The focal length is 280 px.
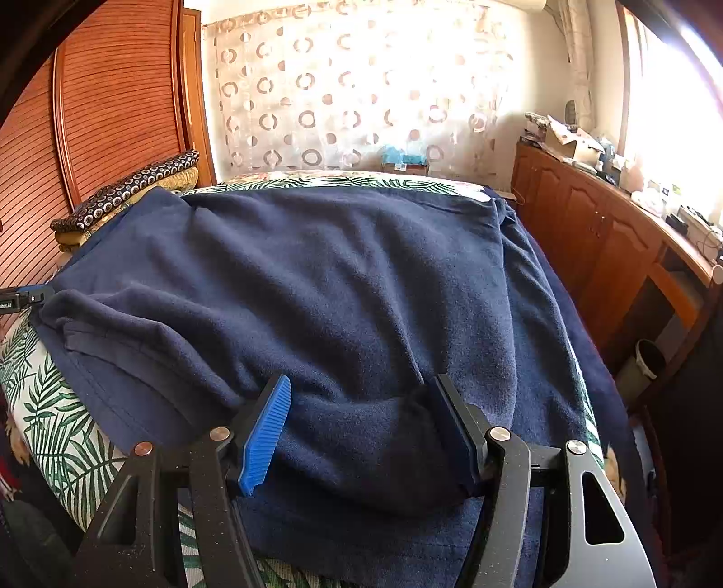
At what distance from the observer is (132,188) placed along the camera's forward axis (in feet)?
1.002

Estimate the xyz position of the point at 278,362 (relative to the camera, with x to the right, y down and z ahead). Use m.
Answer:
(-0.038, 0.024, 0.127)

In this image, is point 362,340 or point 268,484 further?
point 362,340

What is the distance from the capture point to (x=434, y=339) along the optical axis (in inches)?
5.22

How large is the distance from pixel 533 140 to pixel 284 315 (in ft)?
6.668

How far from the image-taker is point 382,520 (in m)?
0.085

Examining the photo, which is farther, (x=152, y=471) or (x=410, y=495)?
(x=410, y=495)

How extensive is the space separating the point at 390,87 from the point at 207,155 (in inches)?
59.38

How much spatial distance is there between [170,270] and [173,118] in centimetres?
130.8

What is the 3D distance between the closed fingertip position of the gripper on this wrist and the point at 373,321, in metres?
0.033

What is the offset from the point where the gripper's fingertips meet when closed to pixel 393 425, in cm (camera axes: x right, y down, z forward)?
(1.3, 0.9, -2.5)

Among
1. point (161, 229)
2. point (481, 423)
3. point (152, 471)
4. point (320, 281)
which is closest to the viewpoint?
point (152, 471)

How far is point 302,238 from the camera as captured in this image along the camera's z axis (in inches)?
8.15

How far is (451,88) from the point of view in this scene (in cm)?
137.5

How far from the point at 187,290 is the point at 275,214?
0.380ft

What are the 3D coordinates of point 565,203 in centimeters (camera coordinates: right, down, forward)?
(108.2, -56.0, 110.0)

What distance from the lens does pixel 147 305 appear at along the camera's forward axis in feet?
0.493

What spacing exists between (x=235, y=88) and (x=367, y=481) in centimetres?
241.0

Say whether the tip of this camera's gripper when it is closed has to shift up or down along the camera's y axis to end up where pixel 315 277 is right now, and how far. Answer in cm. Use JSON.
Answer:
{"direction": "up", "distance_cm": 5.6}

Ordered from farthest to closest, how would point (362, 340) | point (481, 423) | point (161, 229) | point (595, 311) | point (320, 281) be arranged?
1. point (595, 311)
2. point (161, 229)
3. point (320, 281)
4. point (362, 340)
5. point (481, 423)

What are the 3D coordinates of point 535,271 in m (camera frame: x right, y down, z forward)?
(0.129, -0.028, 0.175)

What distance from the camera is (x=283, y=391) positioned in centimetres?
10.8

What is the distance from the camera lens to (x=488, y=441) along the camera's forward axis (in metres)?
0.072

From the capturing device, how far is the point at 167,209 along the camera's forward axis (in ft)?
0.972

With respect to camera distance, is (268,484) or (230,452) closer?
(230,452)

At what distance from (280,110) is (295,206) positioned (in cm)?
198.0

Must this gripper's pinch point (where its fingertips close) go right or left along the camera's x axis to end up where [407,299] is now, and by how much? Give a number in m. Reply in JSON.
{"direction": "right", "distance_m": 0.026}
